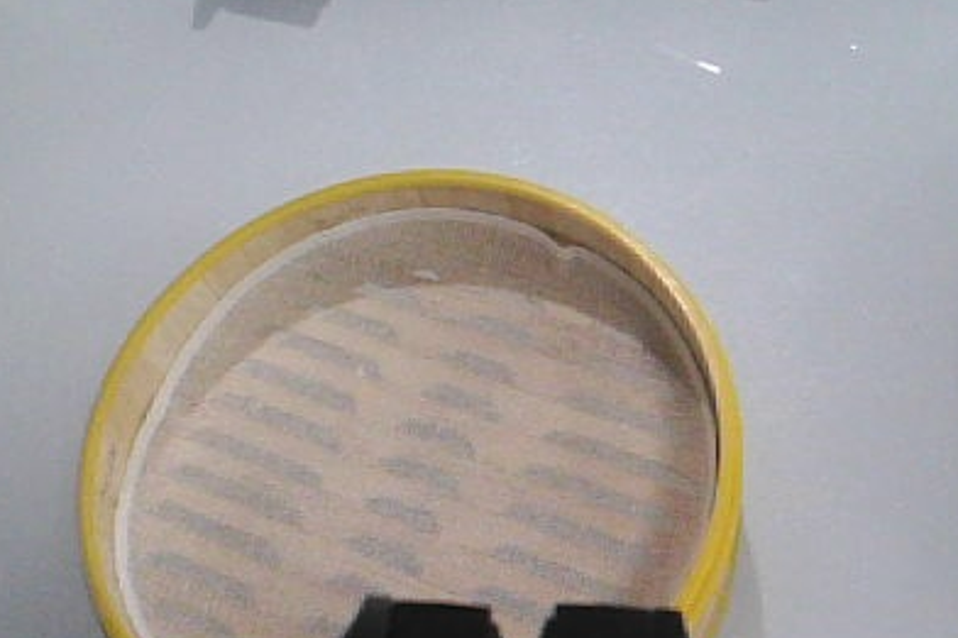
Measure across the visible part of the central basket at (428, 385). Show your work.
Physical span ≈ 22.2 cm
Opposite edges: (81, 513), (727, 368)
Span in the image = √((727 − 81)² + (513 − 368)²) = 662 px
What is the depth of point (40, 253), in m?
0.53
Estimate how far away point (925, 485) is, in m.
0.43
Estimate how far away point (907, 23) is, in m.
0.52
